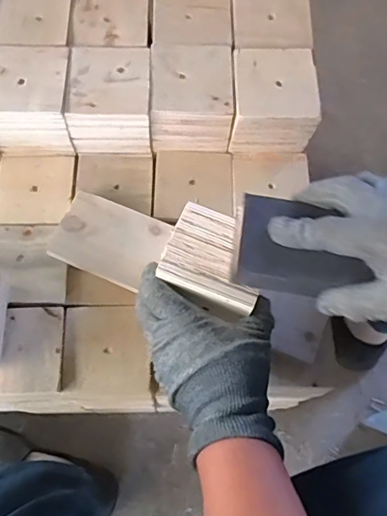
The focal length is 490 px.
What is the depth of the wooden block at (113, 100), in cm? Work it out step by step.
Edges: (107, 47), (107, 153)
Real size ≈ 12.4 cm
Size in the image = 153 - 47 = 106 px
Depth = focal length · real size / size in the image = 490 · 12.4 / 106 = 57.3 cm
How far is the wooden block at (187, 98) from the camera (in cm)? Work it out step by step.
Edges: (192, 45), (192, 151)
Real size ≈ 12.3 cm
Size in the image = 151 - 45 = 106 px
Depth = focal length · real size / size in the image = 490 · 12.3 / 106 = 56.9 cm
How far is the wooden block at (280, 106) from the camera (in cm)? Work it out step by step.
Edges: (273, 48), (273, 152)
Real size ≈ 12.1 cm
Size in the image = 152 - 48 = 104 px
Depth = focal length · real size / size in the image = 490 · 12.1 / 104 = 57.0 cm
